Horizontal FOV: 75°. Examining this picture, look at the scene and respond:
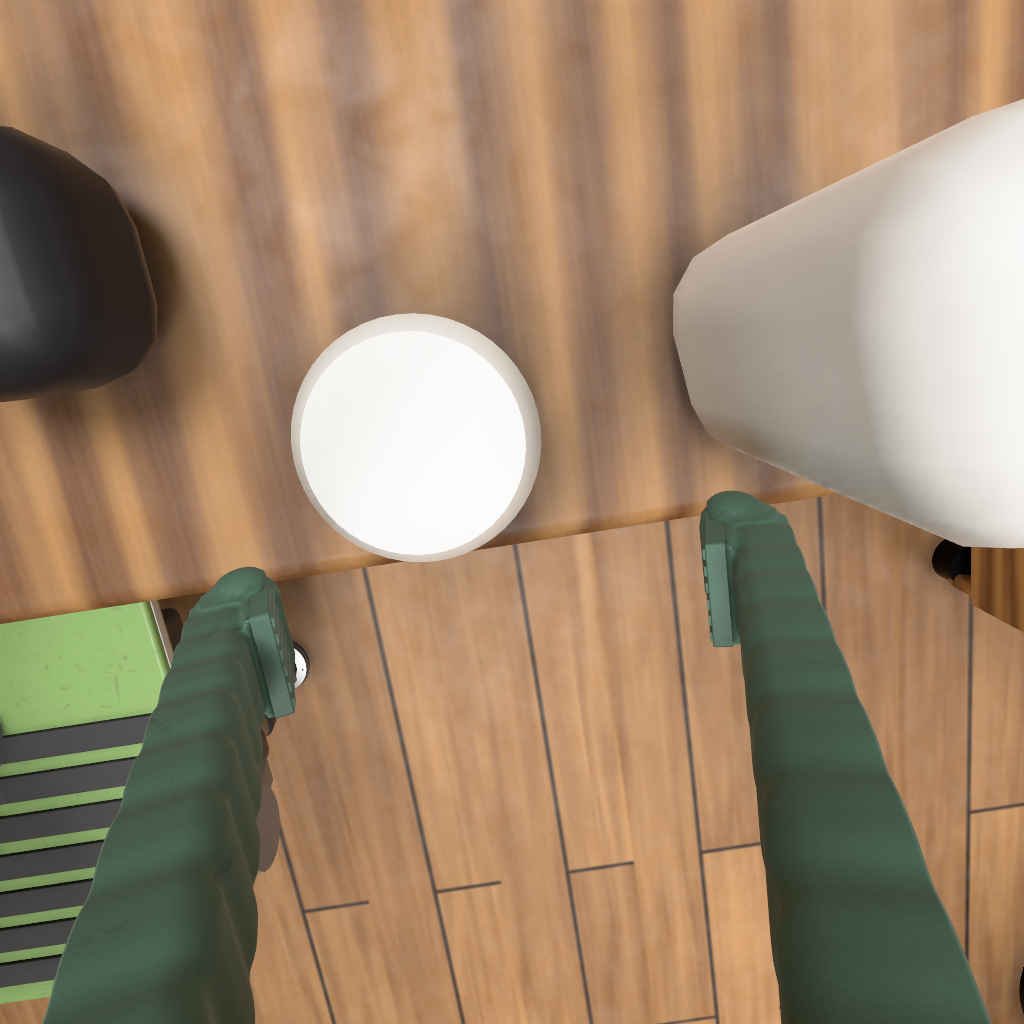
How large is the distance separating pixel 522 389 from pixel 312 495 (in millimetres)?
82

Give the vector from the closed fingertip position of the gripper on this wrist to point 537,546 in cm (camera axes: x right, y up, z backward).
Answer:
(4.9, -3.4, -90.7)

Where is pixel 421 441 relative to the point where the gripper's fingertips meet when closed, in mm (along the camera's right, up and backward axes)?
(-24, 49, 6)

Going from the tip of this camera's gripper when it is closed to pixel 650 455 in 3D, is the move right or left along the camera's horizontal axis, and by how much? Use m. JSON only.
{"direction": "right", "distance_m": 0.071}

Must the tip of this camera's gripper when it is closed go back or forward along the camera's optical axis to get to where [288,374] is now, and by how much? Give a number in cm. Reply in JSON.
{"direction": "forward", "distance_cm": 7.1}

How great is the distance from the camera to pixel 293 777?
123.4 centimetres

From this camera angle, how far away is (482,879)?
51.07 inches

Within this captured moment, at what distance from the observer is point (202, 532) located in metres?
0.319

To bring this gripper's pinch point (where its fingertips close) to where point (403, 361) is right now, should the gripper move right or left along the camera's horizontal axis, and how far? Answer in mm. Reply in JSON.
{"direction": "left", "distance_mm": 30}

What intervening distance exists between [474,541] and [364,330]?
8.1cm

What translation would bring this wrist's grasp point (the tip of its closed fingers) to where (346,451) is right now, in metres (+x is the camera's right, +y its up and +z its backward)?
(-0.050, 0.045, 0.006)

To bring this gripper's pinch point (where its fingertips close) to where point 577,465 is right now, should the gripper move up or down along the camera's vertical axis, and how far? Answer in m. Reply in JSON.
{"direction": "up", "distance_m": 0.047}

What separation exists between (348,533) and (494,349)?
0.266ft

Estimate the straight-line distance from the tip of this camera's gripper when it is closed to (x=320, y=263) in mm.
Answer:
165

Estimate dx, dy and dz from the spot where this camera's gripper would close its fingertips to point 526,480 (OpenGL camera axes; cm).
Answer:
(1.1, 3.6, -0.3)

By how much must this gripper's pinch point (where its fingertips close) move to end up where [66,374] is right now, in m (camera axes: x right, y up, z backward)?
(-0.151, 0.073, -0.004)

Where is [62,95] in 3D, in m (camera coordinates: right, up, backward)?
(-0.184, 0.170, -0.274)

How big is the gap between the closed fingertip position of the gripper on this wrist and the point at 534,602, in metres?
0.942

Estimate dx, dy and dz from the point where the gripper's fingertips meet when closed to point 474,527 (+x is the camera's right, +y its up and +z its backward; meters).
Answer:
(-0.007, 0.020, -0.002)

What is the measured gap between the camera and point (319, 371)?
0.731 ft
